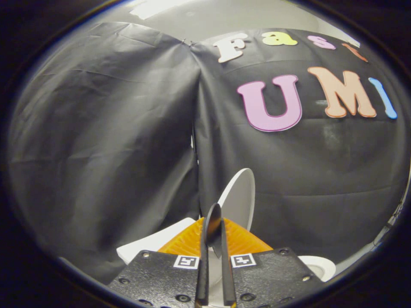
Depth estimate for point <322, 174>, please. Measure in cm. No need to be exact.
39 centimetres
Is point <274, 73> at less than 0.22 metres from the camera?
no
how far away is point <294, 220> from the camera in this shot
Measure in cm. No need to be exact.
43 centimetres
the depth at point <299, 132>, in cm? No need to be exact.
46 centimetres
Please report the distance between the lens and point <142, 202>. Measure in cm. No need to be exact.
37 centimetres
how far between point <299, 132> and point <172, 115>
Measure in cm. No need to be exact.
53 centimetres
